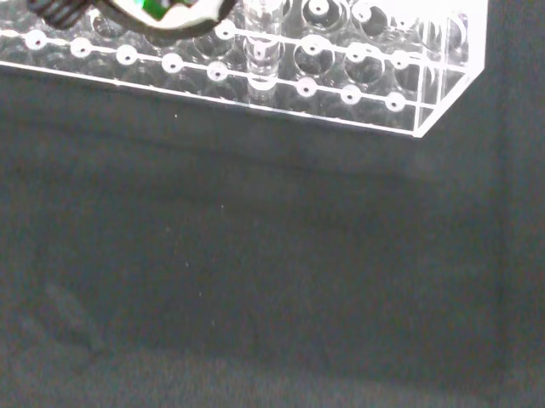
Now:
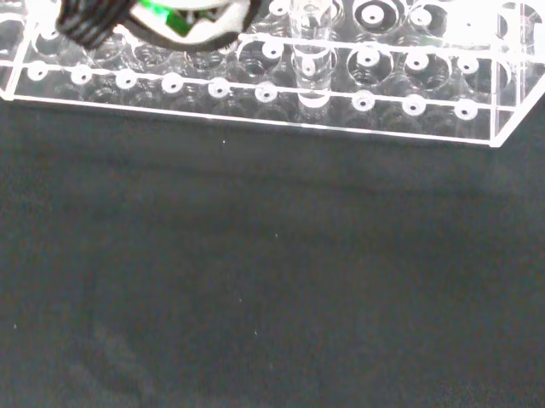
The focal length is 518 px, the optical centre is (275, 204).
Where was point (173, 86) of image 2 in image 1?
[127, 58]
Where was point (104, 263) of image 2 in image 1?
[56, 225]
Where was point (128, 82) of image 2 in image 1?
[82, 50]
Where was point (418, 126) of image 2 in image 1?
[353, 113]
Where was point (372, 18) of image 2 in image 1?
[318, 9]
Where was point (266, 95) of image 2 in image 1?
[217, 74]
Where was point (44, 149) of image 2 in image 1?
out of view
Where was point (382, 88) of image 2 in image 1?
[323, 78]
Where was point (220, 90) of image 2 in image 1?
[173, 66]
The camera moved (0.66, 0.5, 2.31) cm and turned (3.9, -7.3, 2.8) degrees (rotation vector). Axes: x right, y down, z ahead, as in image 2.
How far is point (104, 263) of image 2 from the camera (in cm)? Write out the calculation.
Match in image 1: (56, 225)
Lens distortion: small
With the camera's turn undone = (56, 225) rotated by (-3.9, 7.3, -2.8) degrees = (131, 268)
Disparity in x = 131 - 104 = 27 px
Pixels from centre = 131 - 275 = -144 px
Depth = (focal length · move right - pixels from centre · move ahead) / disparity = (518 · 0.66 - (-144) · 2.31) / 27 = (341.88 - (-332.64)) / 27 = 674.52 / 27 = 25.0 cm
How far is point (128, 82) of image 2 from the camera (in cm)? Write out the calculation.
Match in image 1: (82, 50)
Lens distortion: small
With the camera's turn undone = (82, 50) rotated by (-3.9, 7.3, -2.8) degrees = (151, 100)
Disparity in x = 151 - 128 = 23 px
Pixels from centre = 151 - 275 = -124 px
Depth = (focal length · move right - pixels from centre · move ahead) / disparity = (518 · 0.66 - (-124) · 2.31) / 23 = (341.88 - (-286.44)) / 23 = 628.32 / 23 = 27.3 cm
